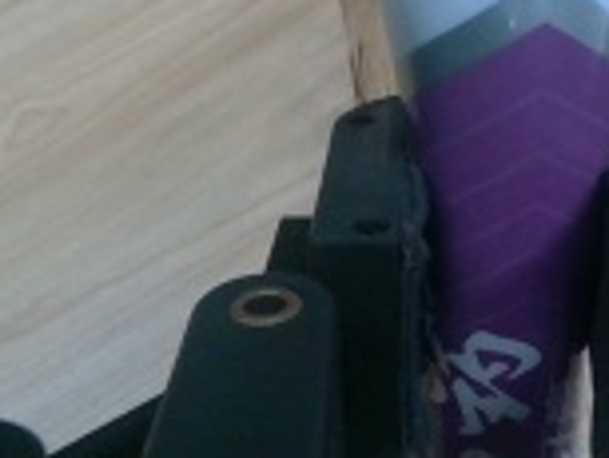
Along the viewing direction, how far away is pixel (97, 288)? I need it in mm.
About 262 mm.
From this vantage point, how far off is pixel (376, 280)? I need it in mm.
Its depth is about 78 mm.
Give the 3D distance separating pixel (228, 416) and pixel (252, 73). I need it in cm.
23.3 cm
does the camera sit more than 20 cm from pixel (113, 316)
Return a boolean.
true
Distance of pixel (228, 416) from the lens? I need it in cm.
6.3 cm.
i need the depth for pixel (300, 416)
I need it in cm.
I'd estimate 6.2 cm.
